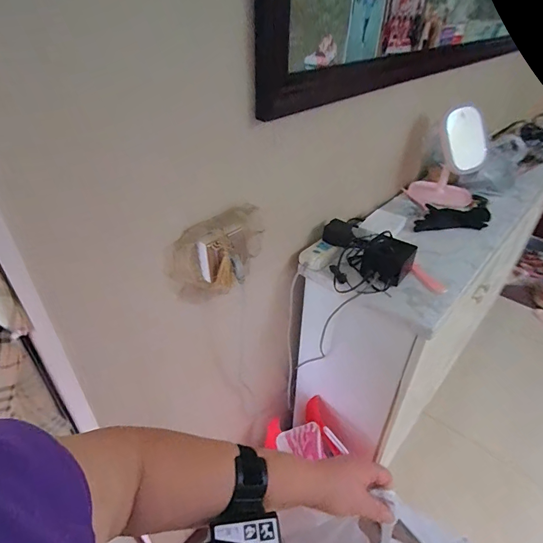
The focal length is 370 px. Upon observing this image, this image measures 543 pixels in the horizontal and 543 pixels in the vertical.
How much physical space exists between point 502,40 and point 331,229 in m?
1.078

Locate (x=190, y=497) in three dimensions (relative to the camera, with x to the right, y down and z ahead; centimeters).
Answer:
(-8.0, 22.5, 37.1)

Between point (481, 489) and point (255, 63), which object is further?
point (481, 489)

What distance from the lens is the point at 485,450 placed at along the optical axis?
1343mm

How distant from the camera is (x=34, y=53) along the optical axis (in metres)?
0.237

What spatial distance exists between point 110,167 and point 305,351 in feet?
2.476

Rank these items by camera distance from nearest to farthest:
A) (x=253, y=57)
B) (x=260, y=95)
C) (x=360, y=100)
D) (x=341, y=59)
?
(x=253, y=57) → (x=260, y=95) → (x=341, y=59) → (x=360, y=100)

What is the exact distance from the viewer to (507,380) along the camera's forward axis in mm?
1904

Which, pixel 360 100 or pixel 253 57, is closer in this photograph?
pixel 253 57

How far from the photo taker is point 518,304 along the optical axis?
1831mm

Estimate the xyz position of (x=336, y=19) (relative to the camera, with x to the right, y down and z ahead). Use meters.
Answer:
(0.121, -0.468, 0.693)

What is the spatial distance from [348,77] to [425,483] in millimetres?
1401

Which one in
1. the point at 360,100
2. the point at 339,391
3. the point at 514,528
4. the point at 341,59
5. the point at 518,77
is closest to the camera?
the point at 341,59

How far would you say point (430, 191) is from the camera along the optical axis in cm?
119.1

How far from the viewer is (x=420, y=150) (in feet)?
3.952

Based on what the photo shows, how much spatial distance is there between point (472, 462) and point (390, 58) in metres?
1.360

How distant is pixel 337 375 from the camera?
1078 mm

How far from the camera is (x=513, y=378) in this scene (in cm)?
189.2

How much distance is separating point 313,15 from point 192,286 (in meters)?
0.529

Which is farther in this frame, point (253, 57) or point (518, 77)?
point (518, 77)

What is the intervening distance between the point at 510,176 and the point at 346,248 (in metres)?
0.723

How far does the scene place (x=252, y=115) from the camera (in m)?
0.658

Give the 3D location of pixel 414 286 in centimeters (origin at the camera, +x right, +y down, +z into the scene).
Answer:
(31.7, 3.4, 82.9)
